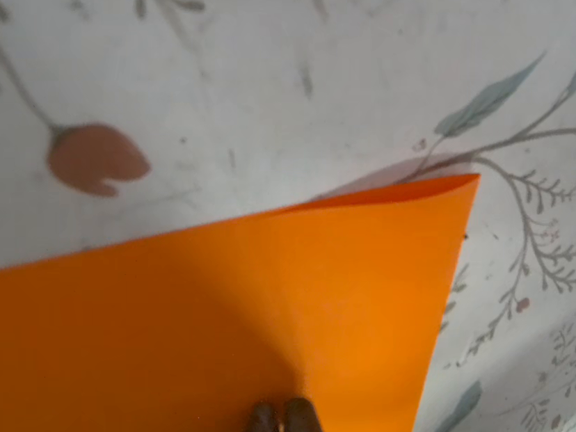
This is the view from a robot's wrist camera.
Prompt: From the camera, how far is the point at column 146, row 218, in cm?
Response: 6.5 cm

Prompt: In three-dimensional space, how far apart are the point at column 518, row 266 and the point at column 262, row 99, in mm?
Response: 95 mm

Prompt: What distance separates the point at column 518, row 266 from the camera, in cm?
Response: 12.8 cm

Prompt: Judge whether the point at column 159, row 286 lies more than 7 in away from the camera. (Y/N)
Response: N

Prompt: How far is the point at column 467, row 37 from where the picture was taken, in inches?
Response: 3.1 in

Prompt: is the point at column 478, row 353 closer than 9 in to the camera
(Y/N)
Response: Y

